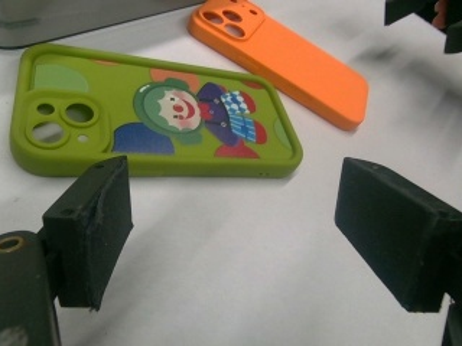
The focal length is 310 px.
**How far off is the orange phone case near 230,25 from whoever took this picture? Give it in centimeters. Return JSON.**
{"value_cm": 23.9}

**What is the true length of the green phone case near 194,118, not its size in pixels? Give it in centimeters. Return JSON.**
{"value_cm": 15.0}

